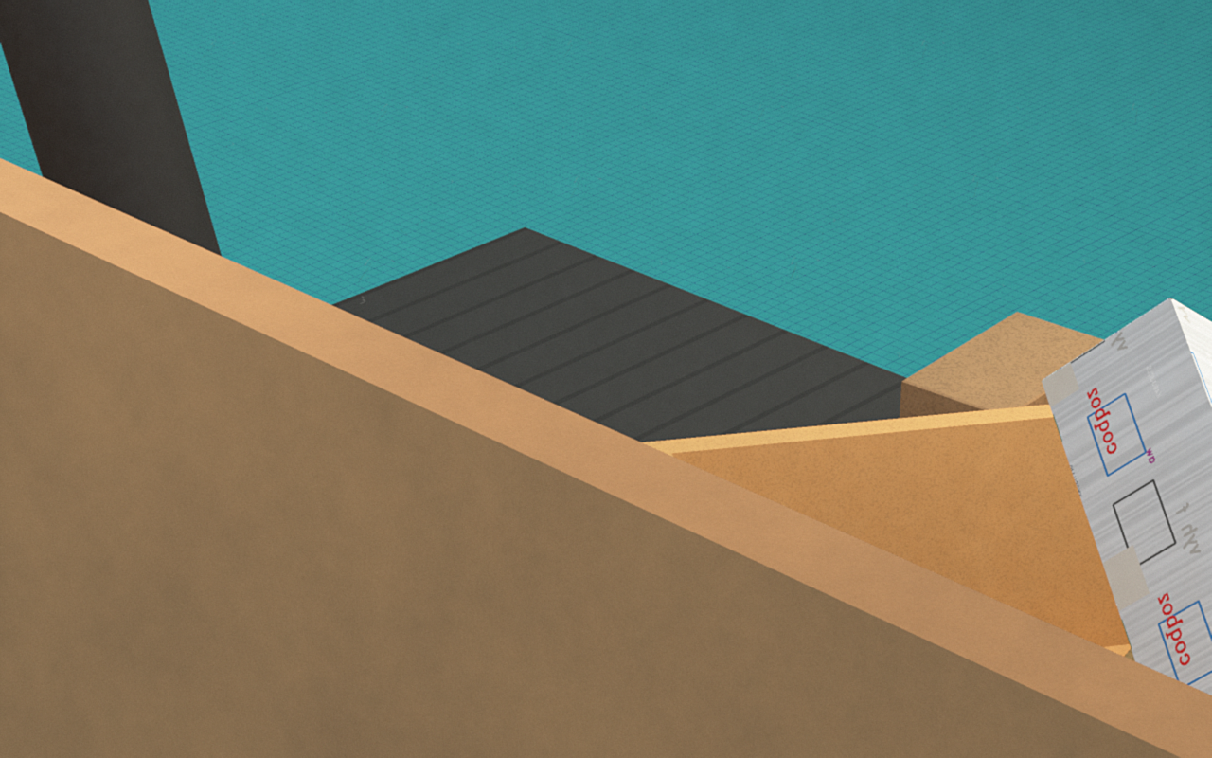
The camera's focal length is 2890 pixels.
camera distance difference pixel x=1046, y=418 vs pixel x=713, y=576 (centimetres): 66.3
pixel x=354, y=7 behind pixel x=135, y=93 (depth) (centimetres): 291.5
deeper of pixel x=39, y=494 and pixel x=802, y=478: pixel x=802, y=478
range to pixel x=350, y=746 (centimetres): 65.1
